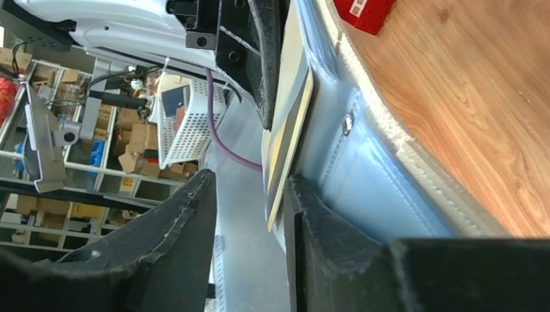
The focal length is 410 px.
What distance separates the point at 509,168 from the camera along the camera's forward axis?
308 mm

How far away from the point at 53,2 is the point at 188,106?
20.72 inches

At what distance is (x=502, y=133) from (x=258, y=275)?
44.0cm

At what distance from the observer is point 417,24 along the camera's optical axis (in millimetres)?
427

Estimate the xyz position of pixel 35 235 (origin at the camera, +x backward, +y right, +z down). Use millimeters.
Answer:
(-4441, -2655, 874)

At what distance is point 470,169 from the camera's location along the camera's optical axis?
1.112ft

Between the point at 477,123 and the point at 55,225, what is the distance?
4801 millimetres

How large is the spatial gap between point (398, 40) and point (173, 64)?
1.732ft

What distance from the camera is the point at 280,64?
0.558ft

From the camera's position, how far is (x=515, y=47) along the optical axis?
320mm

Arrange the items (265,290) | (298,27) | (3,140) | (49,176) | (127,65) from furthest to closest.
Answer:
(3,140), (127,65), (49,176), (265,290), (298,27)

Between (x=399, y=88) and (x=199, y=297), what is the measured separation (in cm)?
37.9

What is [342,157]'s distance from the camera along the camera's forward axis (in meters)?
0.125

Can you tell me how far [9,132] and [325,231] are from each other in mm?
4721

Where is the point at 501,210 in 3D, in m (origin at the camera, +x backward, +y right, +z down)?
(-0.308, 0.170, 0.041)

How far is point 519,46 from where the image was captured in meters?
0.317

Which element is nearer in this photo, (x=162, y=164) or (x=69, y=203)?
(x=162, y=164)

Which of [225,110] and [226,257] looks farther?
[225,110]

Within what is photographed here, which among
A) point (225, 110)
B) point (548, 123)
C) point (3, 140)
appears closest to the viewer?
point (548, 123)

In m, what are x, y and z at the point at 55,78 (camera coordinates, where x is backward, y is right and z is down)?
(-3.394, -1.903, -0.667)

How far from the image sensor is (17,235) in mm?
4395

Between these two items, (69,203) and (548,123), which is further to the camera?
(69,203)

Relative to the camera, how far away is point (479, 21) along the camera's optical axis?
35.6cm
